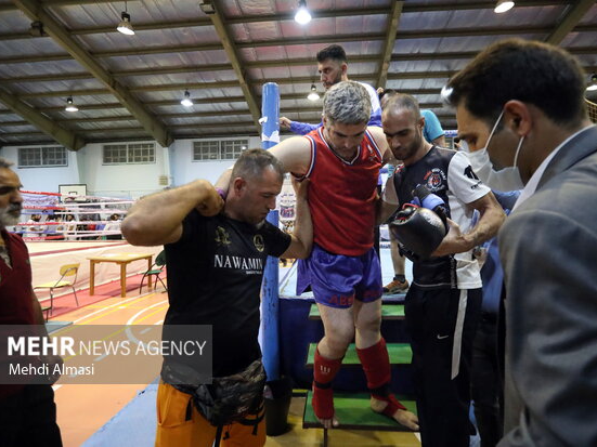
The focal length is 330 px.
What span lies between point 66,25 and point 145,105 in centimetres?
420

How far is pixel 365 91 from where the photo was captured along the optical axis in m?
1.75

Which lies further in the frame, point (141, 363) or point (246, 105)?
point (246, 105)

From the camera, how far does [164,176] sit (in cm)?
1643

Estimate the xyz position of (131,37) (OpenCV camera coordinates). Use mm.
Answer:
(-5179, -5803, 10396)

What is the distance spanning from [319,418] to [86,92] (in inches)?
601

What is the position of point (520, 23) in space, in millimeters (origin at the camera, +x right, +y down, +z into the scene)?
(6452, -5818, 9361)

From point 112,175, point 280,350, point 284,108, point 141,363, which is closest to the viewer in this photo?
point 280,350

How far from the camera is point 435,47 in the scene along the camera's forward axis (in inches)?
407

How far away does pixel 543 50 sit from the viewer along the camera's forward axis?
779 millimetres

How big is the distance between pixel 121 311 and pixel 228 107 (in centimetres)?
1068

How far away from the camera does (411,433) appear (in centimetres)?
250

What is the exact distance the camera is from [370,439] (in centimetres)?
241

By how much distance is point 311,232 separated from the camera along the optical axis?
2080 millimetres

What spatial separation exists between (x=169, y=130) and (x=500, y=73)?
56.4ft

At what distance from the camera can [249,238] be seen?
66.3 inches

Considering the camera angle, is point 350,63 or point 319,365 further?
point 350,63

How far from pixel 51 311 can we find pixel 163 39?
28.6 feet

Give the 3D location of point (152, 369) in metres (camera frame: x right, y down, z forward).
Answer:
(-1.61, 1.61, 3.68)

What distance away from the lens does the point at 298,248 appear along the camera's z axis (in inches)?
80.4

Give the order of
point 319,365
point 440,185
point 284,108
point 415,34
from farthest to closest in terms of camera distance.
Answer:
point 284,108, point 415,34, point 319,365, point 440,185

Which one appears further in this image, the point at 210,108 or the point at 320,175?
the point at 210,108

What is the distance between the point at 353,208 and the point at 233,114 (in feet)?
45.0
